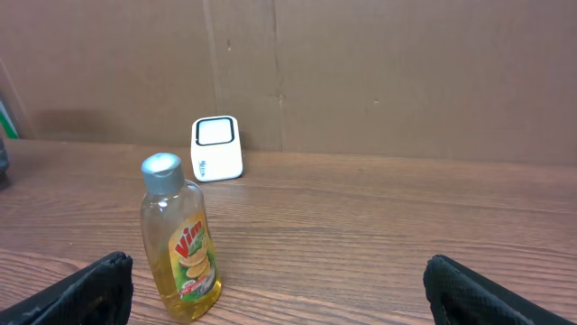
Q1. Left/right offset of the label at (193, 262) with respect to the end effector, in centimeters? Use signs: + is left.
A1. 8.5

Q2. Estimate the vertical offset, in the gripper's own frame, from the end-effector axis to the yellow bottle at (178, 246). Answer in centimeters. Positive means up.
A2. -10.0

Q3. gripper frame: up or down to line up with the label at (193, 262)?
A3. down

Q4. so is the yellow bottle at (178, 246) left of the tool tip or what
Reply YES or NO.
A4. YES

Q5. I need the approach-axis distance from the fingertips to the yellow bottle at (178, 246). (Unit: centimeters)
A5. 12.5

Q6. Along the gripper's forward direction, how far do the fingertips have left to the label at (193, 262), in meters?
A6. 0.130

